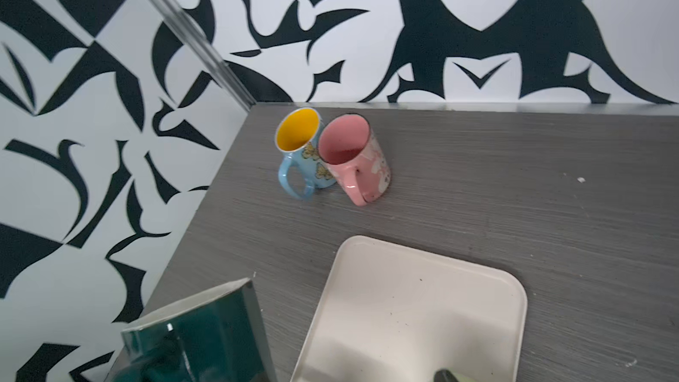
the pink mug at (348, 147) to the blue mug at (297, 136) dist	10.8 centimeters.
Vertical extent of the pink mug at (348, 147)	11.6 centimeters.
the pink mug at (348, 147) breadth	8.0 centimeters.
